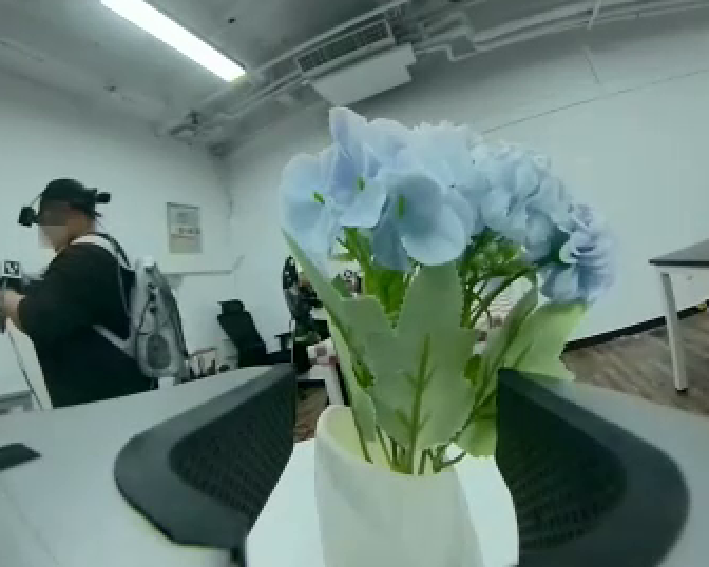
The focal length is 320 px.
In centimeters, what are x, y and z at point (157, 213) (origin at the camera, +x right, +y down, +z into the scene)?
(-200.2, -61.5, 294.1)

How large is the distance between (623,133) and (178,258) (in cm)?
446.3

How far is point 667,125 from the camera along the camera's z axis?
5.896ft

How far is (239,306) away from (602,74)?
4433 millimetres

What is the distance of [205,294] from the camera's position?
3.412m

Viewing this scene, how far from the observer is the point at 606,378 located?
1821 millimetres

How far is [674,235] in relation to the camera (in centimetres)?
195.9

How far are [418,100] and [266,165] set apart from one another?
1.910 m

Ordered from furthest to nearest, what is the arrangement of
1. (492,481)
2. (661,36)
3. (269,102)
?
(269,102)
(661,36)
(492,481)

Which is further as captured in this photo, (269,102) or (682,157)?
(269,102)

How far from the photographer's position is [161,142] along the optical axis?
3.002 m

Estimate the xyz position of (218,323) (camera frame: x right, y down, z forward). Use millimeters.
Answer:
(-1486, 471, 3479)

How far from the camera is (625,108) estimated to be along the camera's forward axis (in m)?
1.952

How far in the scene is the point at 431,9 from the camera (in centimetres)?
204.9

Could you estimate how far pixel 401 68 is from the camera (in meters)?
2.386

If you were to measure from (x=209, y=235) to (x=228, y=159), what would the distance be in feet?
3.443

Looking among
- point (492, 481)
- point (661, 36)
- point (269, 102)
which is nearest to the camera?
point (492, 481)

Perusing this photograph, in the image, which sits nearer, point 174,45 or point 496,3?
point 174,45

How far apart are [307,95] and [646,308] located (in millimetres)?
4062

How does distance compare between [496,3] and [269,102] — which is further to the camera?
[269,102]

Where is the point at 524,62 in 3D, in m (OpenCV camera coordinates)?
(1.615, -2.062, 2.274)

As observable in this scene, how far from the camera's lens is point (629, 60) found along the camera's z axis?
5.967 ft

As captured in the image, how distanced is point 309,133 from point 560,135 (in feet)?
8.552
